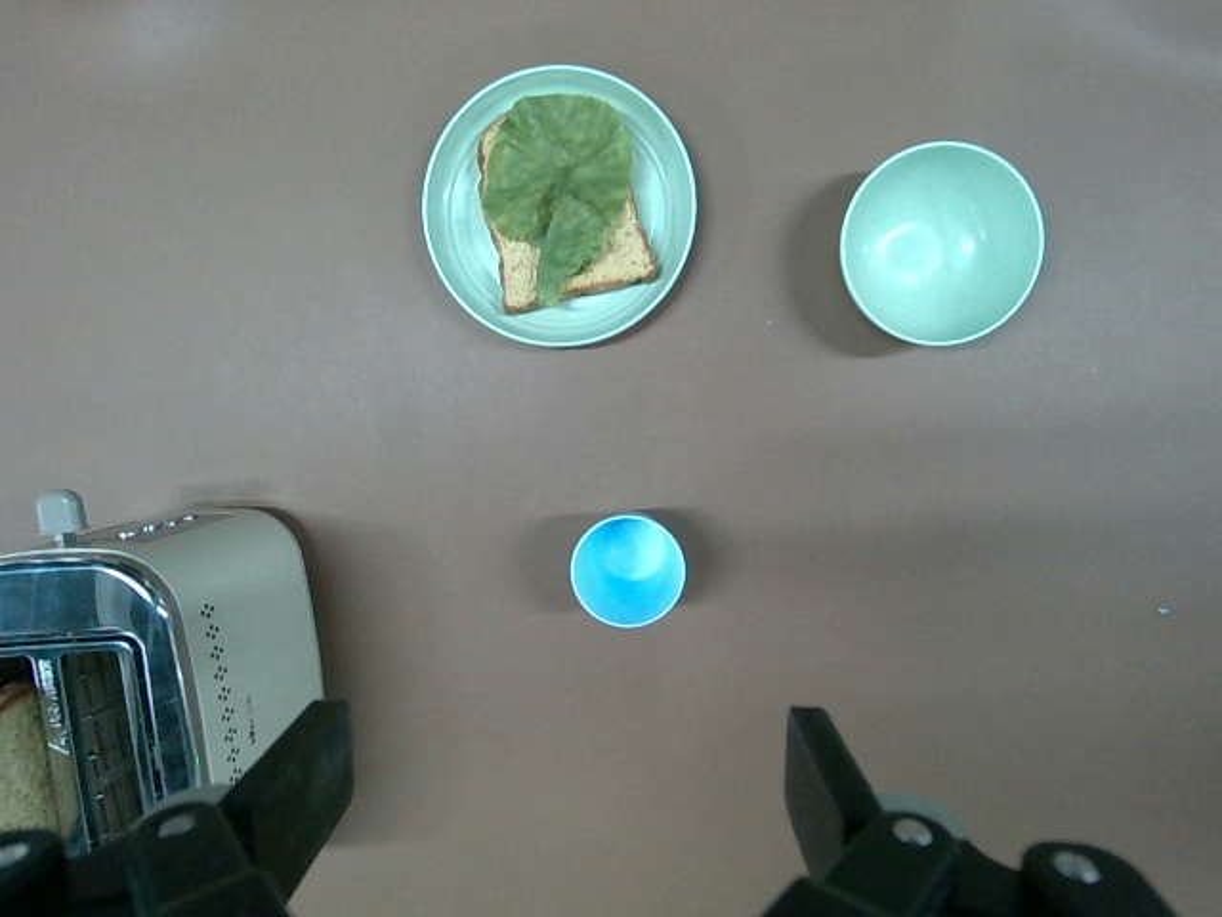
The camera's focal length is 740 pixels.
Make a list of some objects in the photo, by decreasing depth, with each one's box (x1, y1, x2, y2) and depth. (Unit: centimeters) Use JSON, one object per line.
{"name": "blue cup", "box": [571, 514, 685, 629], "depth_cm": 57.9}
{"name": "mint green plate", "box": [422, 65, 697, 348], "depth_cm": 55.2}
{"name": "bread slice", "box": [477, 117, 659, 313], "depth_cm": 53.5}
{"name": "mint green bowl", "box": [840, 141, 1044, 346], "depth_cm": 53.4}
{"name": "green lettuce leaf", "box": [481, 94, 632, 306], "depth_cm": 52.6}
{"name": "silver toaster", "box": [0, 491, 323, 856], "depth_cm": 41.1}

